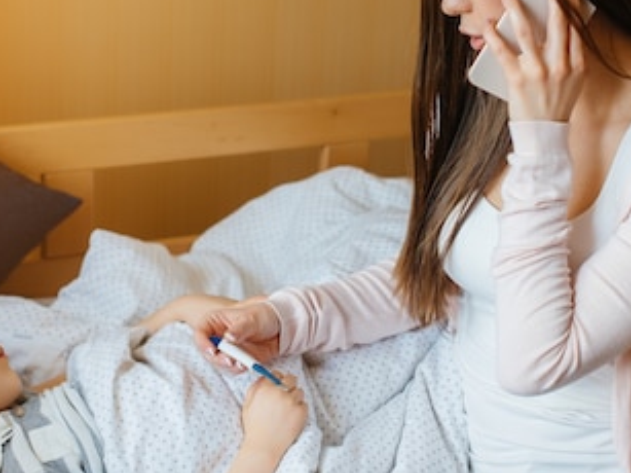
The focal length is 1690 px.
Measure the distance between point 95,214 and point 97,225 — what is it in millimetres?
18

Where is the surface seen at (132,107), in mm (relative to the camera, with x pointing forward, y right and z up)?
(2464, -266, 187)

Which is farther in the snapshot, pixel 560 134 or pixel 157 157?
pixel 157 157

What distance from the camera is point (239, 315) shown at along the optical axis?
5.58 ft

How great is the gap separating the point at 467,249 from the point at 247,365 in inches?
9.4

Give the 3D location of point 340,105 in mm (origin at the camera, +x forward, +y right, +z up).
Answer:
(2274, 33, 176)

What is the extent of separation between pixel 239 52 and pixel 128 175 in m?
0.25

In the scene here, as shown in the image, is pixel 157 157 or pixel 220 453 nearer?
pixel 220 453

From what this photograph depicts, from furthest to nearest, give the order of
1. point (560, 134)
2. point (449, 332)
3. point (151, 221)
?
point (151, 221) → point (449, 332) → point (560, 134)

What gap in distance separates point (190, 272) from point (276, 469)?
19.0 inches

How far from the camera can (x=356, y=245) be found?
1975mm

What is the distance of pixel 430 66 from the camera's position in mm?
1664

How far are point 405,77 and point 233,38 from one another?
1.01 feet

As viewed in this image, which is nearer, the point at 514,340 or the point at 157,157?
the point at 514,340

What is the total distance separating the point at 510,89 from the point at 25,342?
28.3 inches

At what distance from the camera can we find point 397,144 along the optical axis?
2.74 metres

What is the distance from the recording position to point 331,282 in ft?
5.85

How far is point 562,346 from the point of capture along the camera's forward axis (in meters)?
1.46

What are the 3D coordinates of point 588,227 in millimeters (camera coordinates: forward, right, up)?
(1549, 252, 8)

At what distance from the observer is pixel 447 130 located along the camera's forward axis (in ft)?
5.52

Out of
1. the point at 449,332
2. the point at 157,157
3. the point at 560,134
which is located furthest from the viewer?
the point at 157,157

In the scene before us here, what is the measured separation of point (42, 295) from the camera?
7.34 ft

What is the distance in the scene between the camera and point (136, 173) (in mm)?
2545
